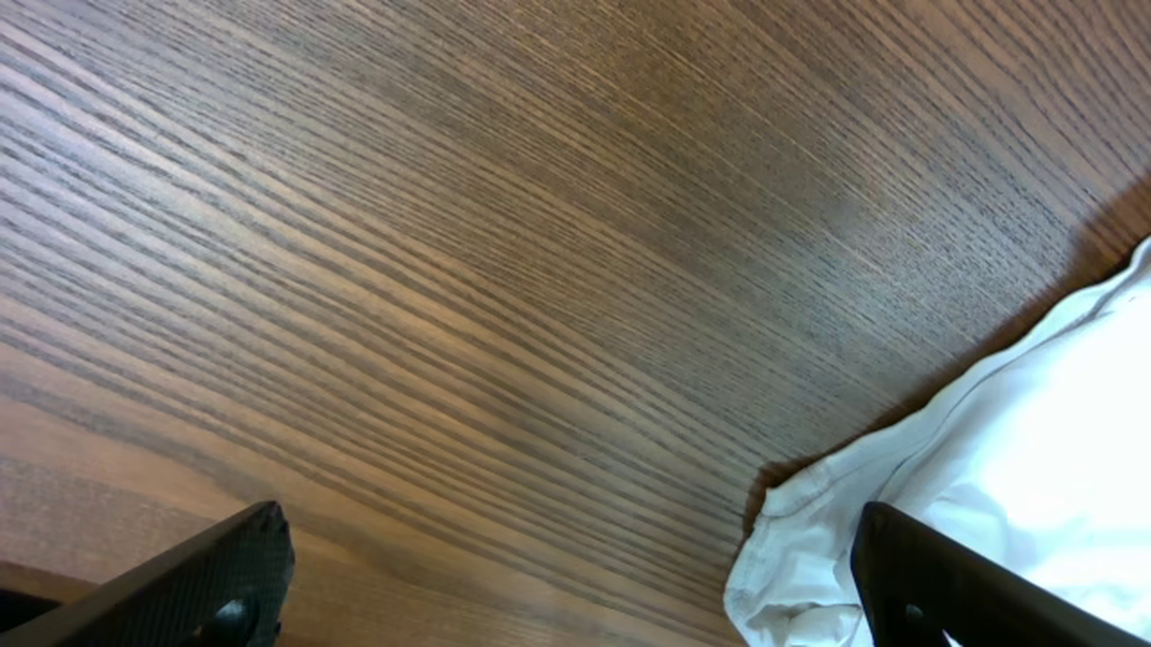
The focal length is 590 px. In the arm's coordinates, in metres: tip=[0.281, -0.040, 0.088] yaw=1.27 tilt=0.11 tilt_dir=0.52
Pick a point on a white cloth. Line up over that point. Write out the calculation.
White cloth: pixel (1013, 466)
Going straight down, the gripper lands at: (549, 270)
Offset right in the picture ≈ 0.184 m
Offset up in the picture ≈ -0.086 m
Picture right, in the arm's axes = (cos(yaw), sin(yaw)) = (cos(1.27), sin(1.27)) = (0.296, 0.955)
Picture up, in the arm's axes = (-sin(yaw), cos(yaw)) = (-0.955, 0.296)
Move = offset right * picture right + offset up * picture up = 0.184 * (0.296, 0.955) + (-0.086) * (-0.955, 0.296) = (0.137, 0.150) m
New position = tip + move = (0.281, -0.040) + (0.137, 0.150) = (0.418, 0.110) m
Length of the move = sqrt(0.137^2 + 0.150^2) = 0.203 m
Lined up before the move (within 0.02 m)? 0.203 >= 0.02, so no
